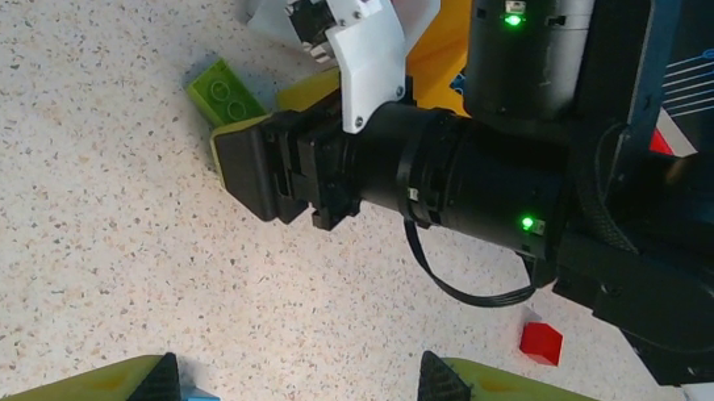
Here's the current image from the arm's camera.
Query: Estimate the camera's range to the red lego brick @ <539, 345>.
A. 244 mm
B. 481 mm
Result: B
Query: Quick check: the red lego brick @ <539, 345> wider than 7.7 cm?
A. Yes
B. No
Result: B
